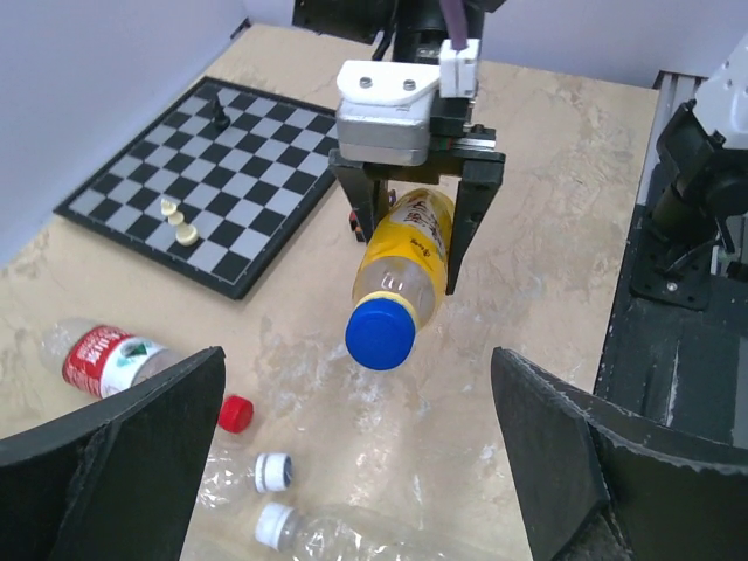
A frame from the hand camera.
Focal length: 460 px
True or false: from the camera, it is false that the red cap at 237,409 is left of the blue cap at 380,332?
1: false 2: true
1
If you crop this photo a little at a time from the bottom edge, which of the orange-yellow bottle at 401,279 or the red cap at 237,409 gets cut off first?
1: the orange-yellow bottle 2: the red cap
2
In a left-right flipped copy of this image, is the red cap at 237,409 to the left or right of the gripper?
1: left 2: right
2
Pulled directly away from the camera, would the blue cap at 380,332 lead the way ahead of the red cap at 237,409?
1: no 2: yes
1
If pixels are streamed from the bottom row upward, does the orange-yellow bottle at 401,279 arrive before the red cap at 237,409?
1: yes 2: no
2
